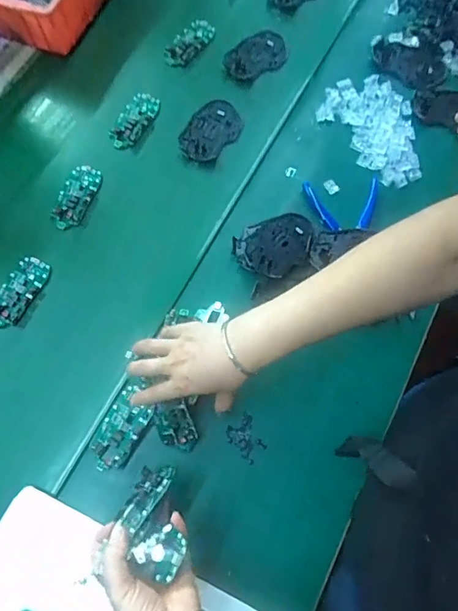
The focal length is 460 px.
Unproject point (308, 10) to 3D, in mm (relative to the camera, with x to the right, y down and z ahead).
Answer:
(131, -490, 765)

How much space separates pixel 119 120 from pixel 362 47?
398 millimetres

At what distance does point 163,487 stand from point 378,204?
455mm

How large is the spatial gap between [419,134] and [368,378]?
1.250 ft

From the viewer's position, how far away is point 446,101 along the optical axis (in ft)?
2.331

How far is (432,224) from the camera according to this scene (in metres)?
0.357

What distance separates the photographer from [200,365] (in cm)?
46.7

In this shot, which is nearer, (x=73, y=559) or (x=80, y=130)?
(x=73, y=559)

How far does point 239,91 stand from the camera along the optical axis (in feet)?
2.315

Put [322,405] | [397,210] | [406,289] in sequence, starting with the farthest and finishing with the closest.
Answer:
[397,210], [322,405], [406,289]

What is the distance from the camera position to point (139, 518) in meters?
0.425

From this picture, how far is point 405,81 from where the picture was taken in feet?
2.310

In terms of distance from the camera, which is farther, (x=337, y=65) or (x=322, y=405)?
(x=337, y=65)

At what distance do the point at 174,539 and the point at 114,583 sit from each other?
6.3 centimetres

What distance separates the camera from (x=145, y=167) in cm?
66.0

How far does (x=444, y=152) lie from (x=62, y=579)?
738 mm

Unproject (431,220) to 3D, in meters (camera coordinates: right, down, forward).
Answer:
(0.159, -0.067, 0.363)

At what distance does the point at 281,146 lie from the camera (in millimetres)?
669

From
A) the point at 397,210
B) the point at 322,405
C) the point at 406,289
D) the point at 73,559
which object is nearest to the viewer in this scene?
the point at 406,289

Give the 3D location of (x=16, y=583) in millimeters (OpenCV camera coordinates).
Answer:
(-223, 291, 483)

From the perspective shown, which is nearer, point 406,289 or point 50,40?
point 406,289

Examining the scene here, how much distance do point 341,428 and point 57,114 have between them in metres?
0.596

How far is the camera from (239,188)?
0.648 metres
